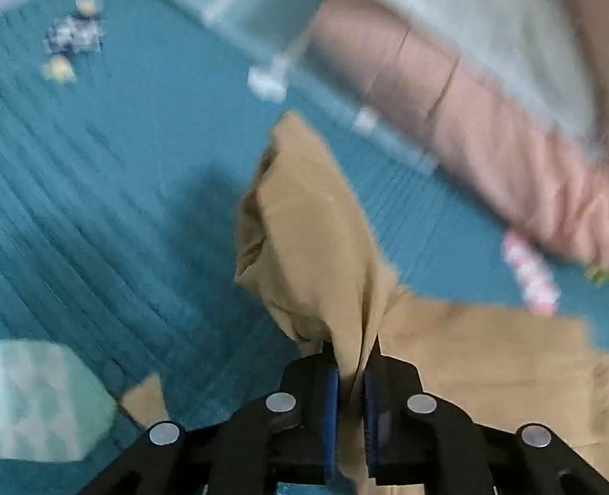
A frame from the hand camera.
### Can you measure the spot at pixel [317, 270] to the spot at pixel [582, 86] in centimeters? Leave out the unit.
34.3

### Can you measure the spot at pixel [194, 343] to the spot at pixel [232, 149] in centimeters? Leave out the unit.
14.3

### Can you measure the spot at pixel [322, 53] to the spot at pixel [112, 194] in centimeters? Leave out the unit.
24.7

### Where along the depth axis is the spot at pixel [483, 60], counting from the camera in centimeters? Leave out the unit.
27.5

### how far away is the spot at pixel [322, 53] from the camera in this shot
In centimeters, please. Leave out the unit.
33.9

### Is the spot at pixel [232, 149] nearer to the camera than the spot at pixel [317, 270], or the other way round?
spot at pixel [317, 270]

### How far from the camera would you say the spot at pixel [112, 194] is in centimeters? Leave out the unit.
20.8

